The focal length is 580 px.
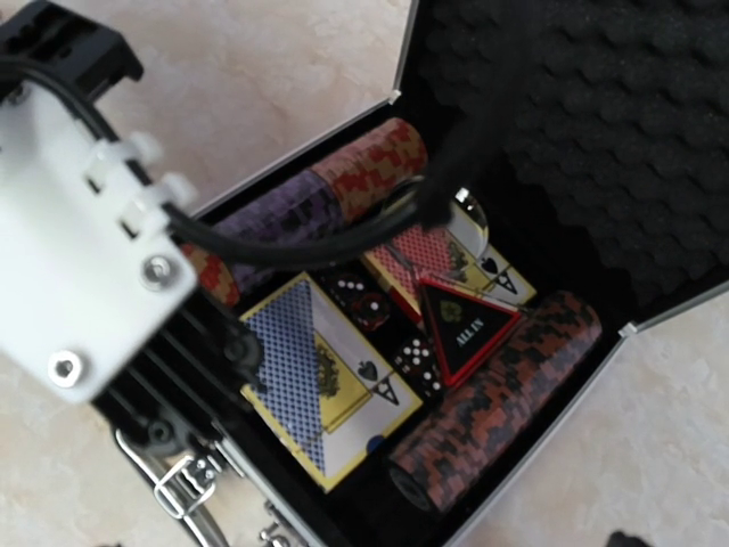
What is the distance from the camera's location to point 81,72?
0.135m

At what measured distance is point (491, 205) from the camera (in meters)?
0.326

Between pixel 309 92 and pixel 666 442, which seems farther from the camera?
pixel 309 92

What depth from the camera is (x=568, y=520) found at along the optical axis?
0.968ft

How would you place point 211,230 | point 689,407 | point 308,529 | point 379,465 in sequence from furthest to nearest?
point 689,407, point 379,465, point 308,529, point 211,230

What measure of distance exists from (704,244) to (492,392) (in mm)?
124

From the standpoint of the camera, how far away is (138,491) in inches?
10.09

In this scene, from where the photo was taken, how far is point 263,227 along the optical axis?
28.0cm

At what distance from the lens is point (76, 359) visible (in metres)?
0.103

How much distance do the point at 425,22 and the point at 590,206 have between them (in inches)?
5.17

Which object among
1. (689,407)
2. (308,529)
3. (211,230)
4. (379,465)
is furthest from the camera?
(689,407)

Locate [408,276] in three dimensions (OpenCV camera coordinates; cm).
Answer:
(2.6, 0.1, 30.8)

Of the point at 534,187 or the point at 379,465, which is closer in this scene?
the point at 379,465

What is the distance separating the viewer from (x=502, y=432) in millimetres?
264

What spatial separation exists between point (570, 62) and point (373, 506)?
8.82 inches

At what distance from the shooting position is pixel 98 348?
0.105 metres

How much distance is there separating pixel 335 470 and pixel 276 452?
2.8cm

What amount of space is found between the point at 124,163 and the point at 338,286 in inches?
7.67

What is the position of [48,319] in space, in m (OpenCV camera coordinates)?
(-0.060, 0.009, 0.105)

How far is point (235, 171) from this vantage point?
1.128 ft

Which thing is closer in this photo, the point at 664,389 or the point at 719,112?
the point at 719,112

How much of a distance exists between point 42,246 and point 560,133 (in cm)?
24.5

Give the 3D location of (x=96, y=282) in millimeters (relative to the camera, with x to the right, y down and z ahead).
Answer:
(-51, 1, 108)
